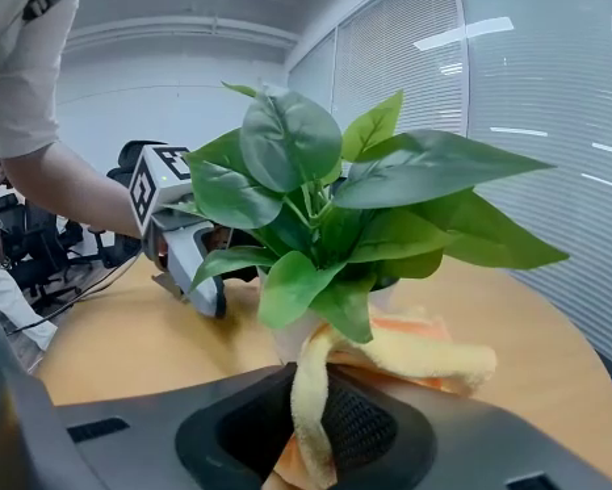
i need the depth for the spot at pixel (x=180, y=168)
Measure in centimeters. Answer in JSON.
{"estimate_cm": 17.9}
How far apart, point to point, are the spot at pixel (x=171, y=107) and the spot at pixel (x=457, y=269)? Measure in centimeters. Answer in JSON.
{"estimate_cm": 301.9}
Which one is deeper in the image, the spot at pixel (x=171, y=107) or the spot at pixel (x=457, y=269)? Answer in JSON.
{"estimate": "spot at pixel (x=171, y=107)"}
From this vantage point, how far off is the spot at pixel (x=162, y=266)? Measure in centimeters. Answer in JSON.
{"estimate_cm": 17.8}
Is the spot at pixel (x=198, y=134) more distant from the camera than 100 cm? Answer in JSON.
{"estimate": true}
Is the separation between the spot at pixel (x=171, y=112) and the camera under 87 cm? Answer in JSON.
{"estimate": false}
